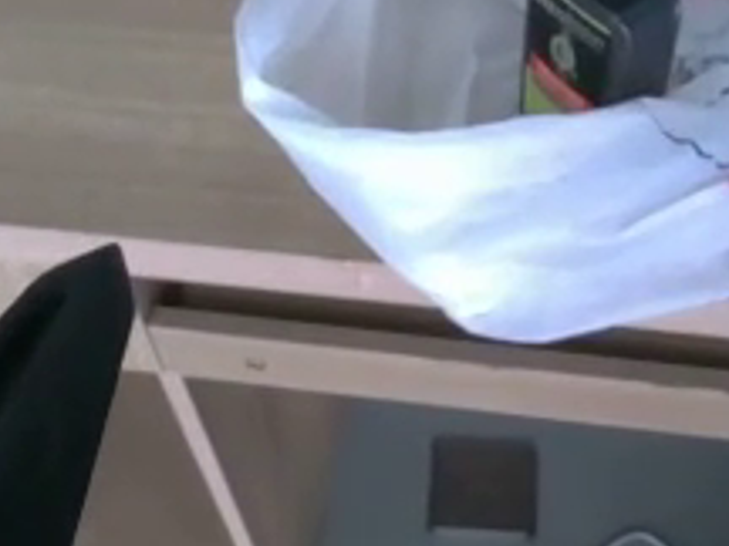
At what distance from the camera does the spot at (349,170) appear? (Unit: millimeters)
about 410 mm
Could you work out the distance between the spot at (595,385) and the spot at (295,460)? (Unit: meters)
about 0.483 m
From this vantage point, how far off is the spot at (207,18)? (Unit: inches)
about 23.2 in
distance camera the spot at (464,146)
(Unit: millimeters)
about 400 mm
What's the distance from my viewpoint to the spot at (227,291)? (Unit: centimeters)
about 59.9 cm
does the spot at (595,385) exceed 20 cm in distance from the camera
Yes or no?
yes
